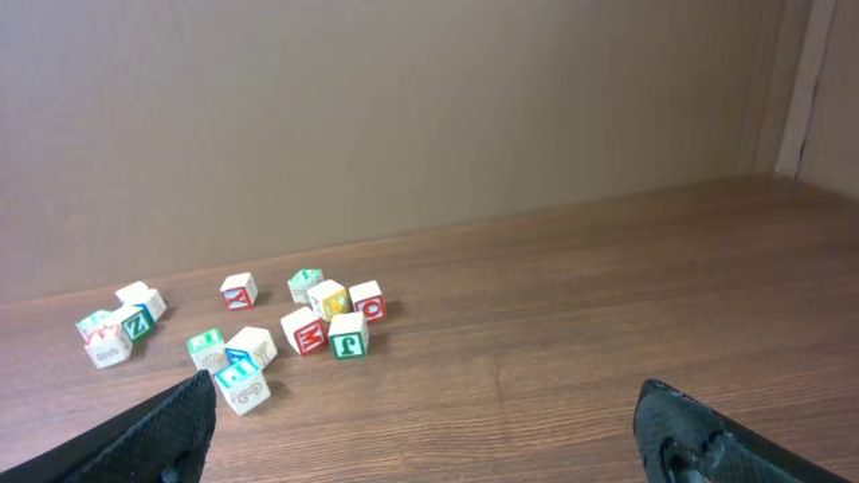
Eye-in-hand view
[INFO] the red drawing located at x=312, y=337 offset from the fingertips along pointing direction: 10.6 inches
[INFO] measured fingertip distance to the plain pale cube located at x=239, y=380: 12.3 inches
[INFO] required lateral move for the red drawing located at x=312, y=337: Left
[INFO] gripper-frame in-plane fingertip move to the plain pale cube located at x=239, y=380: 6.1 inches left; 7.1 inches down
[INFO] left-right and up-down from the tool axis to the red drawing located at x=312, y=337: 4.4 inches left; 7.4 inches down
